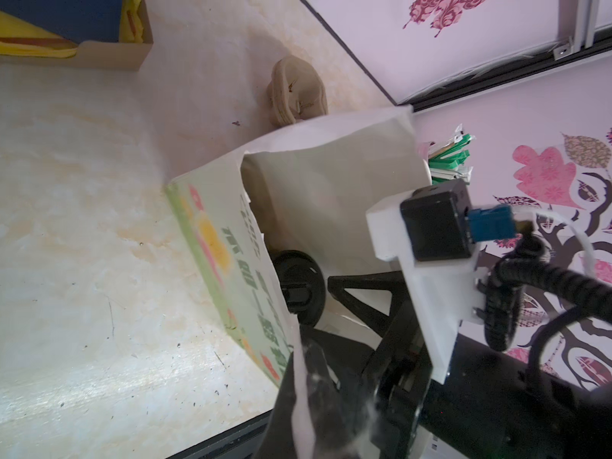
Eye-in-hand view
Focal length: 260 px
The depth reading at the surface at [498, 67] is twenty-seven inches.
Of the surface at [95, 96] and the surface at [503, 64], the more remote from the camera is the surface at [503, 64].
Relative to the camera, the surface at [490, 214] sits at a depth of four inches.
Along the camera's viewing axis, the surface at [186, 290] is thirteen inches out.
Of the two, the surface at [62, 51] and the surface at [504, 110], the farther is the surface at [504, 110].
